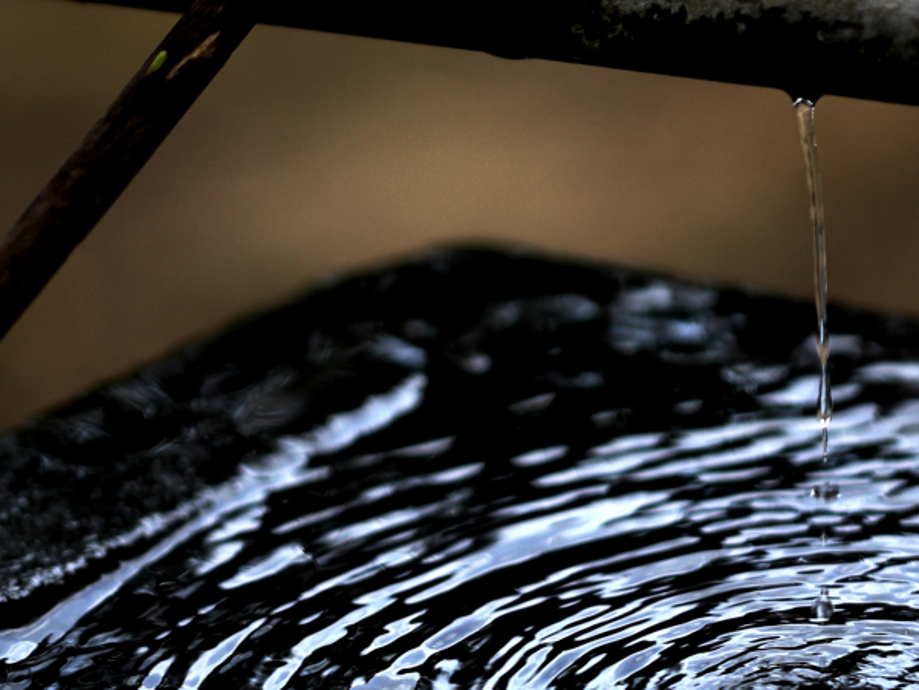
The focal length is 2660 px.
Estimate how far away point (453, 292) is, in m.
0.775
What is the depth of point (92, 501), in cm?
65.9
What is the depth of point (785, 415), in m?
0.693
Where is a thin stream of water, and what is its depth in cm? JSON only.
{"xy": [823, 314], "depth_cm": 63.2}
